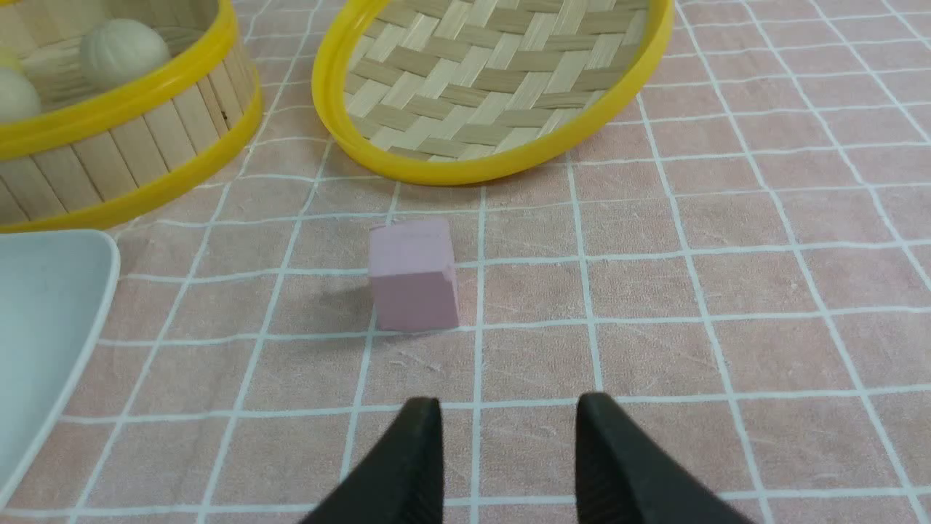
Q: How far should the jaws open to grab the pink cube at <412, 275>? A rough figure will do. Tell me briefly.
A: Probably around 35 millimeters.
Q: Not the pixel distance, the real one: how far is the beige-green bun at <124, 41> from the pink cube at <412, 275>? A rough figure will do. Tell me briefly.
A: roughly 262 millimeters
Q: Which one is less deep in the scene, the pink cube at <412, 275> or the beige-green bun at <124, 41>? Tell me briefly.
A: The pink cube is closer to the camera.
